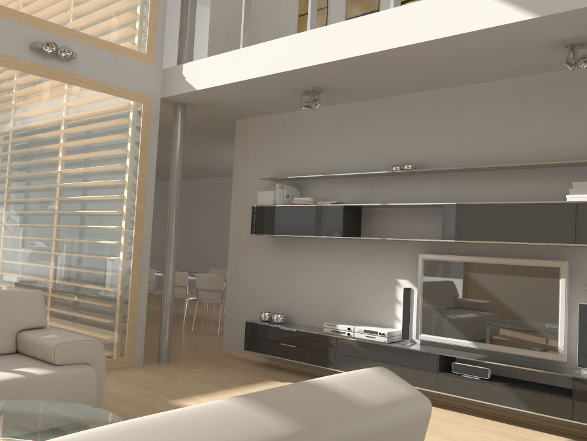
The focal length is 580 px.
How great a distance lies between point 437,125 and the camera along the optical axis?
5070 millimetres

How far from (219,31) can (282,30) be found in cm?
108

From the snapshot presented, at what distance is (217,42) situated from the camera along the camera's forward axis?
23.4 feet

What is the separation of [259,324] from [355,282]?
1.12 metres

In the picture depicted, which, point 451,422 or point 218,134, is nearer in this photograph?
point 451,422

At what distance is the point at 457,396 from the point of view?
4467mm

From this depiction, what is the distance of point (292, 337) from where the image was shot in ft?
18.4

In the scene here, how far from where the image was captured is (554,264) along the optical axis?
4.25 meters

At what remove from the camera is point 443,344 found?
193 inches

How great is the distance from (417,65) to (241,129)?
2768 mm

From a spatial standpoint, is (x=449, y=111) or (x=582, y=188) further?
(x=449, y=111)

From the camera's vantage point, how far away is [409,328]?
497 centimetres

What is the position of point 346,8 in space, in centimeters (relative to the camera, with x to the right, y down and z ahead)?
(54, -215, 583)

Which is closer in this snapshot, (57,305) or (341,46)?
(341,46)

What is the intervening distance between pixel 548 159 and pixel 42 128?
420 cm

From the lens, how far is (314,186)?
5963 millimetres

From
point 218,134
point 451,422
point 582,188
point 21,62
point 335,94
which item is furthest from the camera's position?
point 218,134

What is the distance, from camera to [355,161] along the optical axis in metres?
5.63

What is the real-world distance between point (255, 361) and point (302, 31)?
11.8ft

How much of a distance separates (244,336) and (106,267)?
1.56 m

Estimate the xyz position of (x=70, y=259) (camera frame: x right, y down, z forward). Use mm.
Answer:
(-1997, 349, 5264)

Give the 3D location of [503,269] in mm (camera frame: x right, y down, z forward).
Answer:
(1643, 387, 4510)

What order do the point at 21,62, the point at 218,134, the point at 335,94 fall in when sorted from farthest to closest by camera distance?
1. the point at 218,134
2. the point at 335,94
3. the point at 21,62
